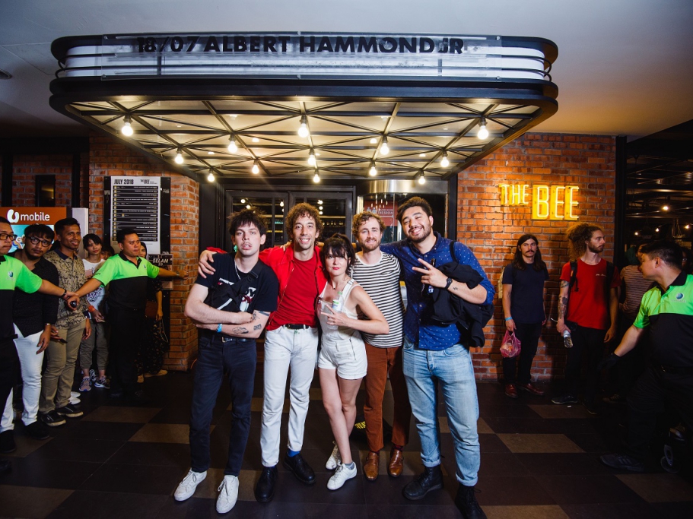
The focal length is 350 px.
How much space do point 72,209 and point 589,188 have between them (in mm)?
6968

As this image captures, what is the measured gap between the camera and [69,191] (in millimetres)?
5229

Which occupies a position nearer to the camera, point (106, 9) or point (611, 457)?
point (106, 9)

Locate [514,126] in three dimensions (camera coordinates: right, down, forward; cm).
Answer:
(149, -119, 316)

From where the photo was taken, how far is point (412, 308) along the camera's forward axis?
245 centimetres

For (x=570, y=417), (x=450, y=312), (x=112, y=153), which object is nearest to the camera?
(x=450, y=312)

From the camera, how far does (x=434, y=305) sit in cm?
225

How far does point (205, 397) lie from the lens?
89.5 inches

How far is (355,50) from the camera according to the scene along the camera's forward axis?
2.45 m

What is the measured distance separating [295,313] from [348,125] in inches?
73.4

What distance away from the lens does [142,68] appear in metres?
2.44

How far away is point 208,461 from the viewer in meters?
2.35

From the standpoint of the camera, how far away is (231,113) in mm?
2897

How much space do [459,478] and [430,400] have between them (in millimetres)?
498

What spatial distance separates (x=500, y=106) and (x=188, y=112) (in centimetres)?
253

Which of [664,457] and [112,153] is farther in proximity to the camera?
[112,153]

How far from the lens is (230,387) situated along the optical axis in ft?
7.71

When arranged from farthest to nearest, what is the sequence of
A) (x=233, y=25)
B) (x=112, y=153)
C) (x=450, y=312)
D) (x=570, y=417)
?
(x=112, y=153) → (x=570, y=417) → (x=233, y=25) → (x=450, y=312)

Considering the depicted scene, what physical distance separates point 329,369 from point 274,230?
3450 millimetres

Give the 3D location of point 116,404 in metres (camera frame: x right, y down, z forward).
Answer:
(-2.52, 1.59, 3.69)

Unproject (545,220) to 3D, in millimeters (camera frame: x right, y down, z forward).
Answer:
(2698, -530, 4844)

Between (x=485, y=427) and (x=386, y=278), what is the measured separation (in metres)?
2.08

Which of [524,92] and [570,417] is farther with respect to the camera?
[570,417]
